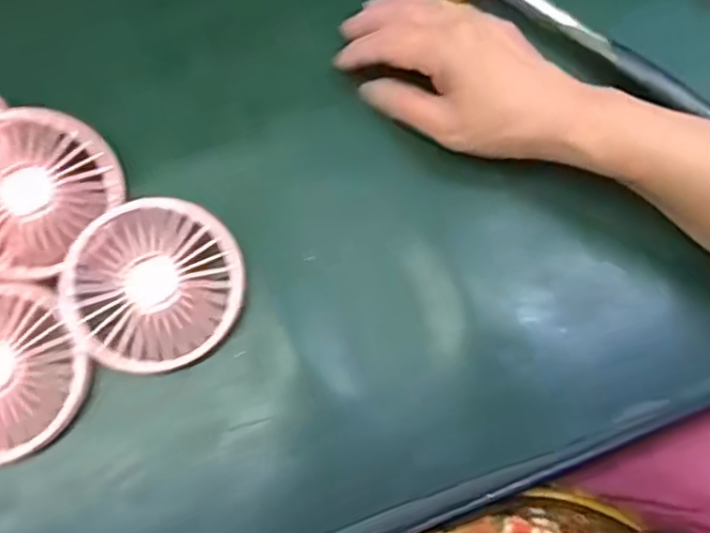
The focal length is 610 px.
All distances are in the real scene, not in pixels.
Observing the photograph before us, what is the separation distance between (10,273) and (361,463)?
0.206 meters

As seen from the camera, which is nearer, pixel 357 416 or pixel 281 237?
pixel 357 416

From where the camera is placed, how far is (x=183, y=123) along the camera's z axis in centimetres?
37.6

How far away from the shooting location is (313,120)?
0.384m

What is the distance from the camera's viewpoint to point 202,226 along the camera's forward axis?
0.322 m

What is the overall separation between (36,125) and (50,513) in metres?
0.201

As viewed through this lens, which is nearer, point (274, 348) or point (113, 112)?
point (274, 348)

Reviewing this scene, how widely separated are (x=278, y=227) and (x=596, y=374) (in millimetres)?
197

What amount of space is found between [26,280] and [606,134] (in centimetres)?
30.7

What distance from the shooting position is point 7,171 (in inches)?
12.45

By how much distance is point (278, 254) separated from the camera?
351 millimetres

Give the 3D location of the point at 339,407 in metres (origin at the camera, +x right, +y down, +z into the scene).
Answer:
(-0.008, 0.075, 0.321)

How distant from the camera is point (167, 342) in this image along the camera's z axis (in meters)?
0.312

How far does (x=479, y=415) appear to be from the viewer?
1.074 ft

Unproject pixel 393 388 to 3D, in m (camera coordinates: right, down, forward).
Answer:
(0.021, 0.066, 0.329)

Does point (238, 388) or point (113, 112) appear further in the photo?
point (113, 112)

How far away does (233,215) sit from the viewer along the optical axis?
0.355 m

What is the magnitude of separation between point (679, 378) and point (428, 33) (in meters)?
0.228

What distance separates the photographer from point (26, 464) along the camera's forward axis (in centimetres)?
30.8

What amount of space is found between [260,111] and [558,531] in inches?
12.01

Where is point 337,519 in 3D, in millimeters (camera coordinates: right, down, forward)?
(-9, 125, 303)
